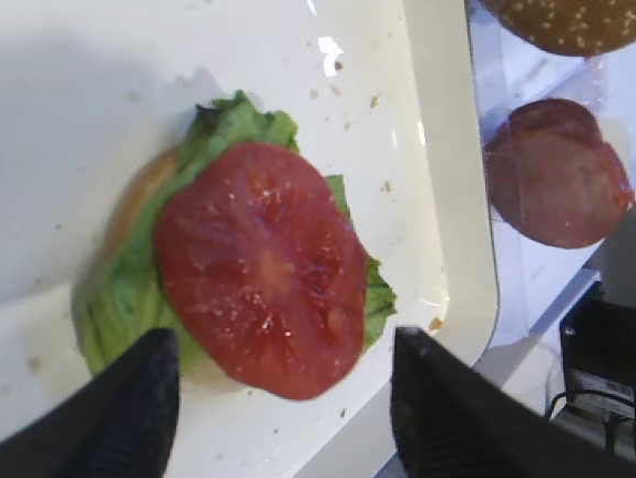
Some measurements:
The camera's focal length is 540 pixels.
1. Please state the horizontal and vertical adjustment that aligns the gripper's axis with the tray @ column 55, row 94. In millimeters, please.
Move 62 millimetres left and 53 millimetres up.
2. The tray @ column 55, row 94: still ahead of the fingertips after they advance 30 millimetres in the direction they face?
yep
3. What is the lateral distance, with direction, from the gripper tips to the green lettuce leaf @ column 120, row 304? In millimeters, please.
It comes to 46 millimetres left.
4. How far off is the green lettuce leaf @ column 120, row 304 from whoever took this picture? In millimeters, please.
That's 152 millimetres.
